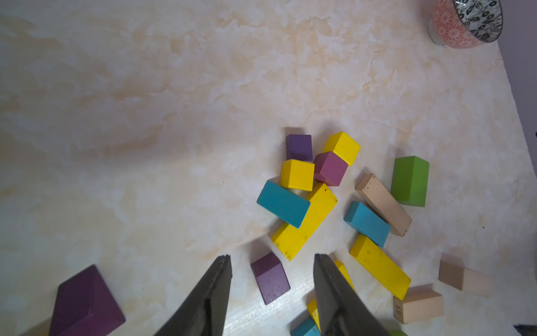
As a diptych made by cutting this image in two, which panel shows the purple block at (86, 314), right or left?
Left.
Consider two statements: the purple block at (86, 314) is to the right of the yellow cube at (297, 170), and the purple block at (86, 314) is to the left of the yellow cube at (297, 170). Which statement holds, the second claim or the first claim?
The second claim.
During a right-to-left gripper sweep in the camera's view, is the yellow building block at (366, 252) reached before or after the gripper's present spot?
Before.
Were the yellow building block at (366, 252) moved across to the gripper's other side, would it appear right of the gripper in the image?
No.
